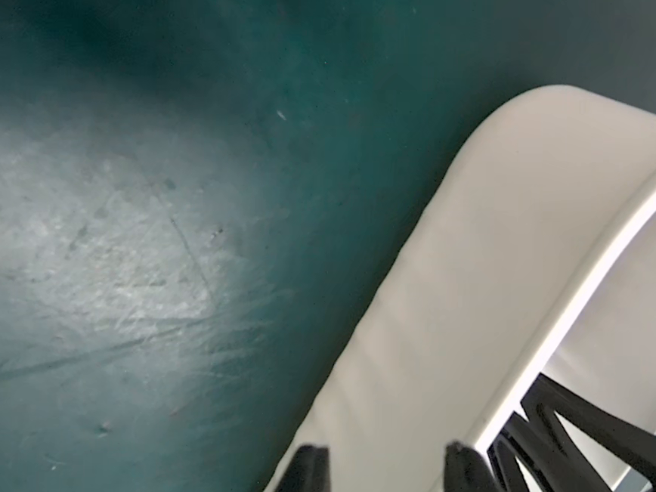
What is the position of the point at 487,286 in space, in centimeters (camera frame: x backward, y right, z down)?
(-13.3, 4.3, 1.0)

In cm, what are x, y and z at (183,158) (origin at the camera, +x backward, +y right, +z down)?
(-12.2, -3.3, -2.0)

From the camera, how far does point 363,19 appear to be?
12.3cm

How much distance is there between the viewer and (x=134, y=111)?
11.1 cm

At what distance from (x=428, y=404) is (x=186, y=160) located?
0.281 ft

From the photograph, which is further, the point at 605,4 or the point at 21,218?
the point at 605,4

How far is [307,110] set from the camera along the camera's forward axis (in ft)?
0.426

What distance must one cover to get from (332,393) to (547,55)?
0.426 ft

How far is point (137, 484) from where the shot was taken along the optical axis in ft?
0.577

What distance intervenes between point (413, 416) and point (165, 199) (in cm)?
8.4

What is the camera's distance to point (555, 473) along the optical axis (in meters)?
0.192

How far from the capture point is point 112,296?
0.134 meters

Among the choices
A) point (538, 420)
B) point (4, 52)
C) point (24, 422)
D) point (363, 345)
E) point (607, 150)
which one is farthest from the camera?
point (538, 420)

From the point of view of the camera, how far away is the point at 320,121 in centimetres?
13.3

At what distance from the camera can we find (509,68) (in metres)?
0.154

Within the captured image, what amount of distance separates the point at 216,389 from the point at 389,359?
0.182ft

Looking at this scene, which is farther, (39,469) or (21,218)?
(39,469)

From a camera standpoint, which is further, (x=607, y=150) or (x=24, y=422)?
(x=24, y=422)

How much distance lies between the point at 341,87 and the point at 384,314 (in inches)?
2.80

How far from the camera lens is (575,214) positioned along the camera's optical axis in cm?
11.7

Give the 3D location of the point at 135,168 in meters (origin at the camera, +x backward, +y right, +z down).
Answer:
(-0.118, -0.042, -0.017)

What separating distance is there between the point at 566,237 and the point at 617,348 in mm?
152

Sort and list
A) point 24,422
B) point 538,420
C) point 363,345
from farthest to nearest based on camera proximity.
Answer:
point 538,420 > point 363,345 > point 24,422
